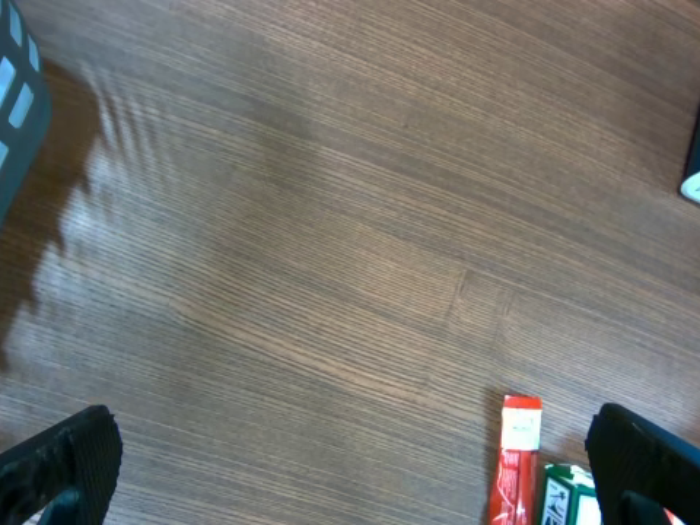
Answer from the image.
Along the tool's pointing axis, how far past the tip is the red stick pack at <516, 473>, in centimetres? 14.0 centimetres
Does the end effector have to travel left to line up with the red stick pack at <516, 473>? No
